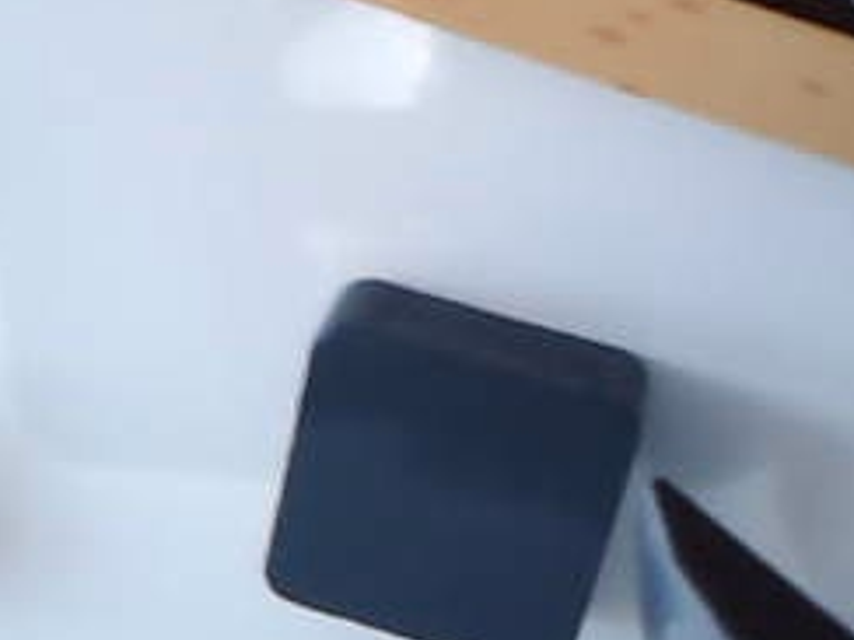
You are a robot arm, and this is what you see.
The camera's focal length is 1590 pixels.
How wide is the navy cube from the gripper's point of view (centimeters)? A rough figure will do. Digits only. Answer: 3
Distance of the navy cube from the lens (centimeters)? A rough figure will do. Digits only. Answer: 15
